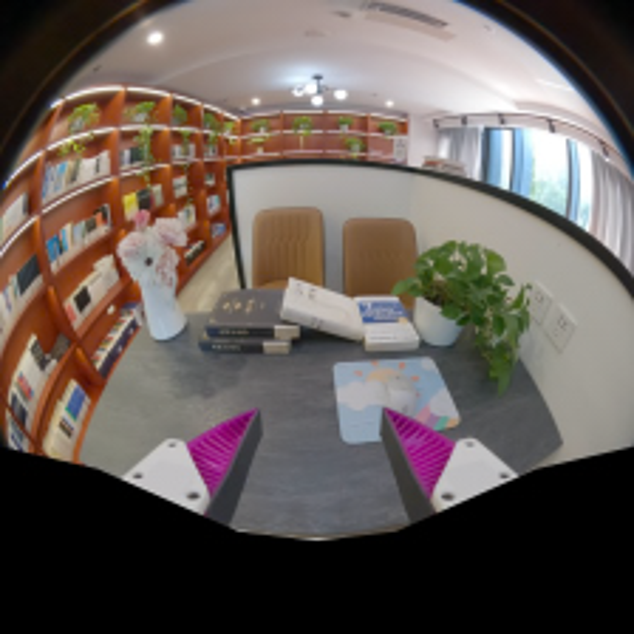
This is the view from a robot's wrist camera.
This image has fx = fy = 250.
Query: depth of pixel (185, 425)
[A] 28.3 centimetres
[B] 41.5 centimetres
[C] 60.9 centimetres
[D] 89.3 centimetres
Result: [B] 41.5 centimetres
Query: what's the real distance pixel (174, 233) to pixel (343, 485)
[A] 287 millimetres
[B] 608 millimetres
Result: [B] 608 millimetres
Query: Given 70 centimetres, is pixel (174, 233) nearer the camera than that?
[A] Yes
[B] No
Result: [A] Yes
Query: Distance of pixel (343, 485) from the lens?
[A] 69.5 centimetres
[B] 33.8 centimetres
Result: [B] 33.8 centimetres
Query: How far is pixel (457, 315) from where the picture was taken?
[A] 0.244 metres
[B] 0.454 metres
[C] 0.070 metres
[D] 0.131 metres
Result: [B] 0.454 metres
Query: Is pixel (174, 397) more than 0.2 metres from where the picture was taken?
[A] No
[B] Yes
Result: [B] Yes
